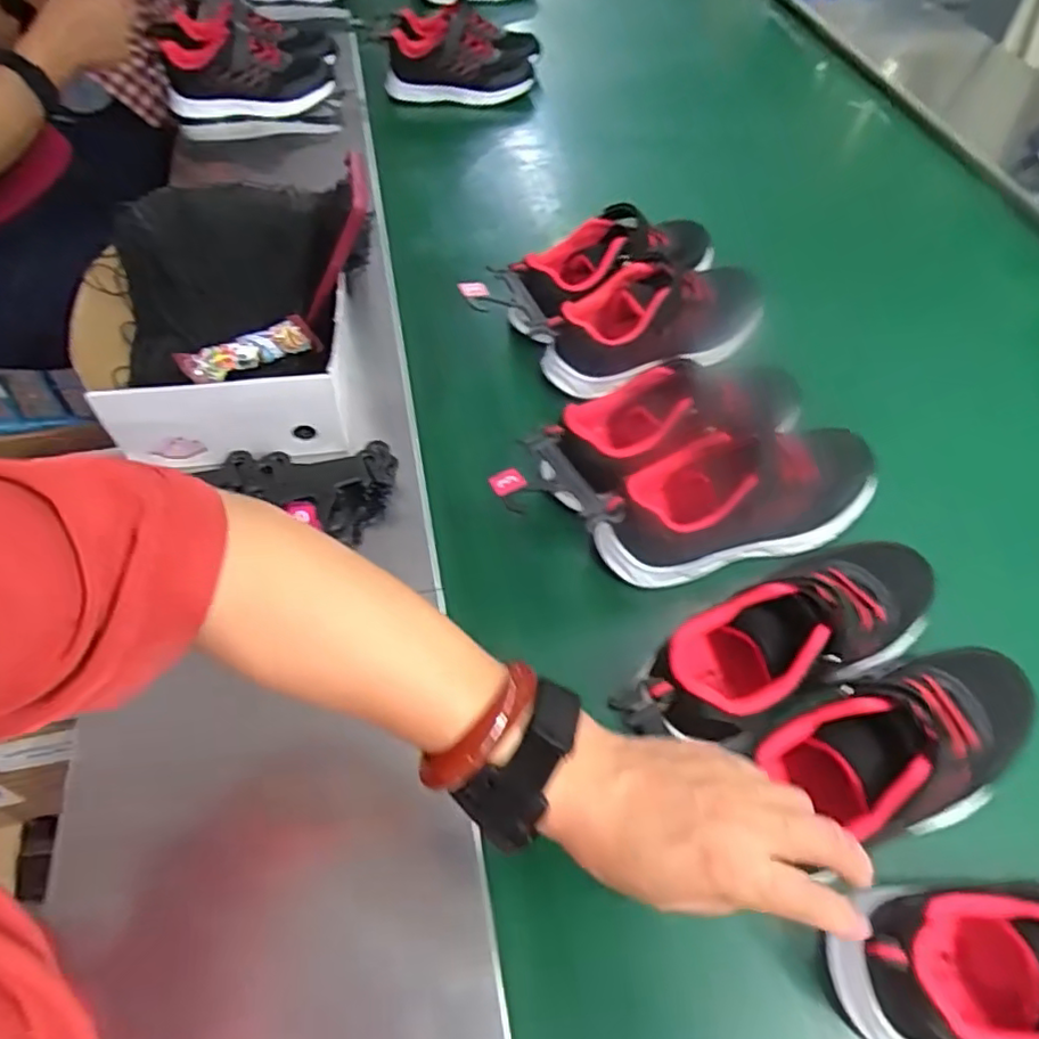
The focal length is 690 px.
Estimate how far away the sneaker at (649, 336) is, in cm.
66.2
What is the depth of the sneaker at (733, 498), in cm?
54.0
